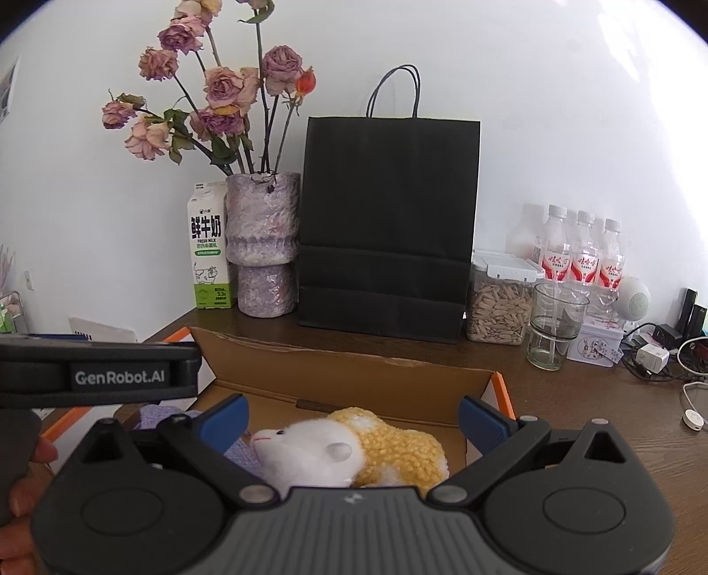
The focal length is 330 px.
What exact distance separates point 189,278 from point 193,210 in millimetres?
221

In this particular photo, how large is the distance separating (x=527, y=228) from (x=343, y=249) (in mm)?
324

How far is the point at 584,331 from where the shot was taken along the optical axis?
0.415 meters

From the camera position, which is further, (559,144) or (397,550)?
(559,144)

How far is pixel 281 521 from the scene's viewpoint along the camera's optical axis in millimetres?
47

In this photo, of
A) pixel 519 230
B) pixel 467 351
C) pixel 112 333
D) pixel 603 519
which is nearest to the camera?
pixel 603 519

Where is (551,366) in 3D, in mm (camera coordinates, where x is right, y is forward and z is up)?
(283, 410, -68)

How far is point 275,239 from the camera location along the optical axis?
491 mm

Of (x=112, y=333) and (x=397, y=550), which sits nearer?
(x=397, y=550)

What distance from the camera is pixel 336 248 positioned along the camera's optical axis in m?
0.478

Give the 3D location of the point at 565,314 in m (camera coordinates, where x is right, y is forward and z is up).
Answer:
(0.300, 0.400, 0.007)

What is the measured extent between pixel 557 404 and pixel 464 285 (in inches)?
8.24

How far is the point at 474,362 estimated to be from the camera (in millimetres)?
439

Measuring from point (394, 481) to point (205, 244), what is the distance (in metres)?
0.504

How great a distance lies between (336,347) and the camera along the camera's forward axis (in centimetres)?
47.0

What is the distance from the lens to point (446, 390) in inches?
11.63

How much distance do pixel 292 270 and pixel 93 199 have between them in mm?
690

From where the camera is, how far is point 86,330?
85.7 cm

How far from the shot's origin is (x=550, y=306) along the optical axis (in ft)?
1.364

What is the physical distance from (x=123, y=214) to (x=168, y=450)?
0.855m

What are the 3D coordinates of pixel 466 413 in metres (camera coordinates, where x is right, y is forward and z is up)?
(0.045, 0.123, -0.038)

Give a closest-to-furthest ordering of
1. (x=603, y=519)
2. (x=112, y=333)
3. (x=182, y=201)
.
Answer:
(x=603, y=519) < (x=182, y=201) < (x=112, y=333)

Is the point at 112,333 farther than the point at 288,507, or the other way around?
the point at 112,333
